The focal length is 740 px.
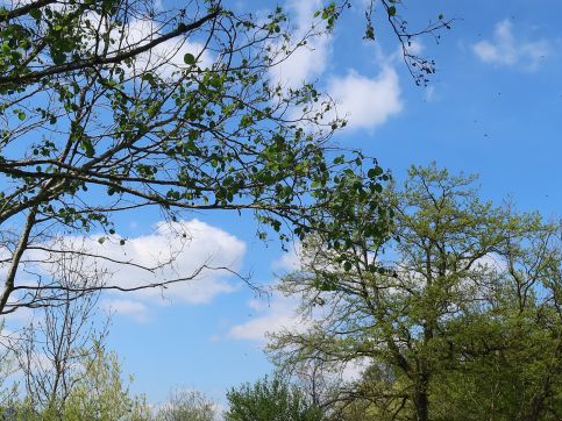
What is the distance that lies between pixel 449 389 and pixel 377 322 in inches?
155

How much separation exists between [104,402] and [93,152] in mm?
13296

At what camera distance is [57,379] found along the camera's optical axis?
1078 inches

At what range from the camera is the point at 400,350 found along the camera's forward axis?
29639 mm

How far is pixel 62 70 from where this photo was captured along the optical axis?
4.56 m

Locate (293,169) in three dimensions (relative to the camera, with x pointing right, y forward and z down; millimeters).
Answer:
(72, 5081, -269)

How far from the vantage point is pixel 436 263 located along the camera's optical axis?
29.3 m

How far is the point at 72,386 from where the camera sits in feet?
57.0

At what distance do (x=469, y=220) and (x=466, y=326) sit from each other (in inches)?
159

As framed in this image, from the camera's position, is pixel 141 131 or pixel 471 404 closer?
pixel 141 131

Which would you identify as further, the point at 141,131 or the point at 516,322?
the point at 516,322

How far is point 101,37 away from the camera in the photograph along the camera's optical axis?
5.33 meters

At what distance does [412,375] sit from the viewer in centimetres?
2870

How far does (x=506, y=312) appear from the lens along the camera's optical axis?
29176mm

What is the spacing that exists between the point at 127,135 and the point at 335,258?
1768mm

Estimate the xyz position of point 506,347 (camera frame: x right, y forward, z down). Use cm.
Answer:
(816, 2813, 509)

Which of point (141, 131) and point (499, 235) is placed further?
point (499, 235)

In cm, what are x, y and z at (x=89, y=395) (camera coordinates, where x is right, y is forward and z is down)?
(-449, 1653, 435)

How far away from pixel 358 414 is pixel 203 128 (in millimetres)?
29141

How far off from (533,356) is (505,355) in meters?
1.18

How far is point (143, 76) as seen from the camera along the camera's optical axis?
538cm
